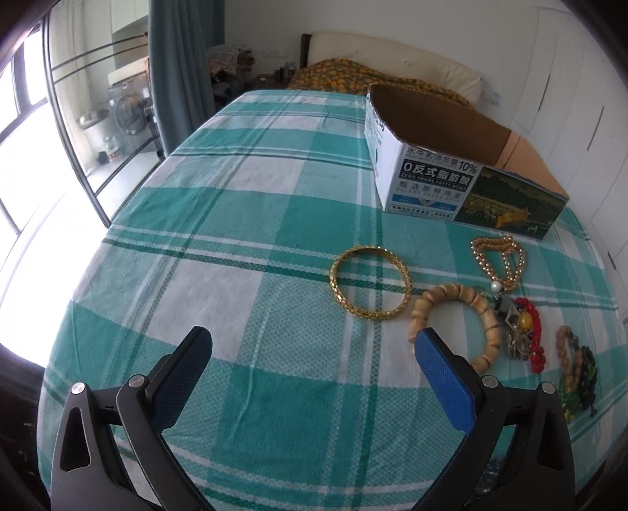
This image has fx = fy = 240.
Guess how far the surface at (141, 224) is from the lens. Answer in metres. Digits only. 0.215
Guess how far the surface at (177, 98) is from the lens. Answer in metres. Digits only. 1.131
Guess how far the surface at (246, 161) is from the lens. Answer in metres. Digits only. 0.289
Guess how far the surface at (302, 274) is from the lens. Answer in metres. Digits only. 0.190
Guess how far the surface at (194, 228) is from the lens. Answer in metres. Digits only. 0.213
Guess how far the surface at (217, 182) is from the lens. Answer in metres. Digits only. 0.259
